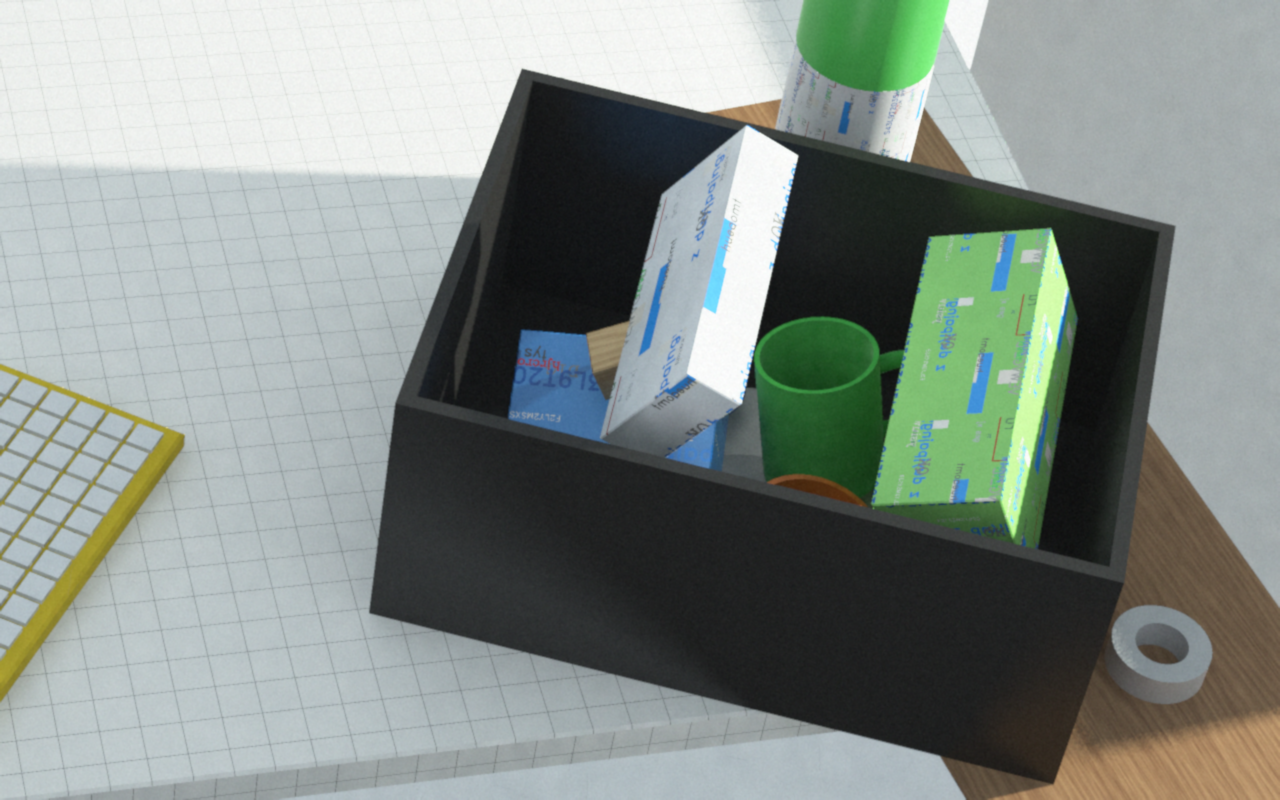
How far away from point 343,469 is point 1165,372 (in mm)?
1124

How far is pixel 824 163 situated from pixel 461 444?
1.076 ft

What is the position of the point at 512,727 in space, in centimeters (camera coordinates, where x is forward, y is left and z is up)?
(193.9, 7.1, -18.3)

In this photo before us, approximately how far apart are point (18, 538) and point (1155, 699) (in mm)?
659

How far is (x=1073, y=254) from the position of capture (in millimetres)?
2078

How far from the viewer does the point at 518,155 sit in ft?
6.878

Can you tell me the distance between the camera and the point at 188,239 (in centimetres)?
218.4

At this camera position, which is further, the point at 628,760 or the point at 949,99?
the point at 628,760

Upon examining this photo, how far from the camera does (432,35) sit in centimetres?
236.1

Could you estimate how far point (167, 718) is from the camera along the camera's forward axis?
1.909 metres

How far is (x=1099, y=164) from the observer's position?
308.6 cm

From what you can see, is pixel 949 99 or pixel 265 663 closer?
pixel 265 663

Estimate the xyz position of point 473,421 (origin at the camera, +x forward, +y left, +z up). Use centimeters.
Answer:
(186.2, 8.9, -1.2)

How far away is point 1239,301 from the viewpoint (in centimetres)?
284.3

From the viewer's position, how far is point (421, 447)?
1.883 m

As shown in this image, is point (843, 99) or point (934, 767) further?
point (934, 767)

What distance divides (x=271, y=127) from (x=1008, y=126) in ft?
3.837
